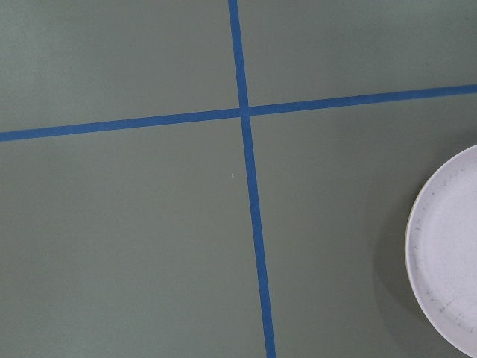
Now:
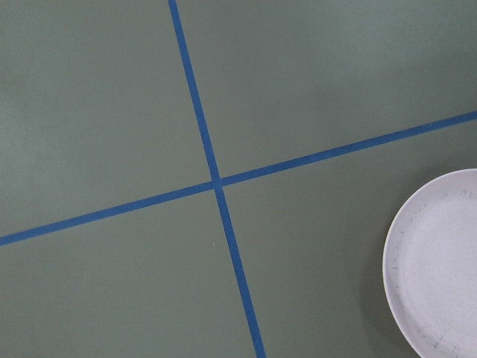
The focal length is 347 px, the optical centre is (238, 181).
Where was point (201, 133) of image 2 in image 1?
[235, 53]
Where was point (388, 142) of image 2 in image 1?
[437, 95]
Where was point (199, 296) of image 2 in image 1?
[209, 226]
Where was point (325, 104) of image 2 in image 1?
[377, 42]
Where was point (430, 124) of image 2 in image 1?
out of view
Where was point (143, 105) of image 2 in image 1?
[174, 10]
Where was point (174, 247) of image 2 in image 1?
[190, 172]
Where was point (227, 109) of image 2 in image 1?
[268, 30]
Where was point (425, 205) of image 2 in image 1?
[463, 169]
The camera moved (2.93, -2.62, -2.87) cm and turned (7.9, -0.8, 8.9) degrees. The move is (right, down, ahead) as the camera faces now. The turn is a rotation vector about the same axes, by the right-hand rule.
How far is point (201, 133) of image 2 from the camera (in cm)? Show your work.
Match in image 1: (235, 53)
Lens distortion: small
Corrected for the turn = (235, 53) rotated by (-7.9, 0.8, -8.9) degrees = (224, 106)
Disparity in y = 106 - 133 = -27 px
Pixels from centre = 106 - 181 = -75 px
Depth = (focal length · move down - pixels from centre · move ahead) / disparity = (347 · (-2.62) - (-75) · (-2.87)) / (-27) = (-909.14 - 215.25) / (-27) = -1124.39 / (-27) = 41.6 cm
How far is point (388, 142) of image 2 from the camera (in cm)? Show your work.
Match in image 1: (437, 95)
Lens distortion: small
Corrected for the turn = (437, 95) rotated by (-7.9, 0.8, -8.9) degrees = (426, 115)
Disparity in x = 426 - 388 = 38 px
Pixels from centre = 426 - 238 = 188 px
Depth = (focal length · move right - pixels from centre · move ahead) / disparity = (347 · 2.93 - 188 · (-2.87)) / 38 = (1016.71 - (-539.56)) / 38 = 1556.27 / 38 = 41.0 cm
